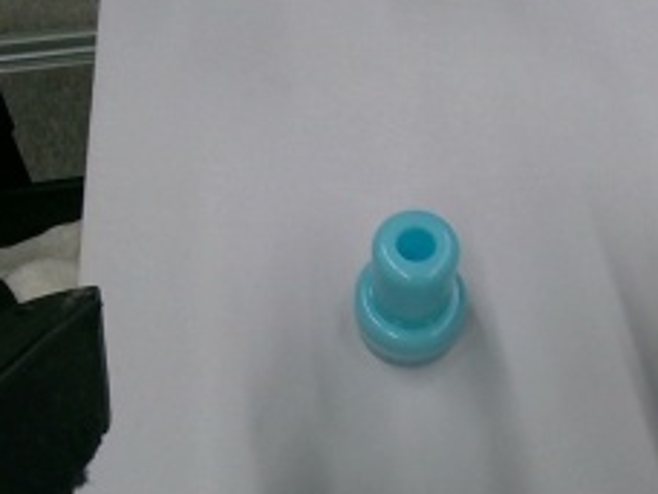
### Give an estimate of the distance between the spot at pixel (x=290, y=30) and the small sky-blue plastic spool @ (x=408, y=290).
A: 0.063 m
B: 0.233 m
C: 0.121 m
C

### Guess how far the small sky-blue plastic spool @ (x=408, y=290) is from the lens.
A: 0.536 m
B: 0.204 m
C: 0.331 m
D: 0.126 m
D

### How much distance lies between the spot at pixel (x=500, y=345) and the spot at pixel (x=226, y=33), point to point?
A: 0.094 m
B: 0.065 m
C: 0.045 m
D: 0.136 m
D

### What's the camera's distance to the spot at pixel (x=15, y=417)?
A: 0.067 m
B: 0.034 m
A

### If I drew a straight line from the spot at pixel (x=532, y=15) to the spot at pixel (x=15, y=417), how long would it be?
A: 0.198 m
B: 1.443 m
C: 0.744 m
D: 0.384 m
A

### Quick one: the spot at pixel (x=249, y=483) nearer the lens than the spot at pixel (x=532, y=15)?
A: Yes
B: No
A

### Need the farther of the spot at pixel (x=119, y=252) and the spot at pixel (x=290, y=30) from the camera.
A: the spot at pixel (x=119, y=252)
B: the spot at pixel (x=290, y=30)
B

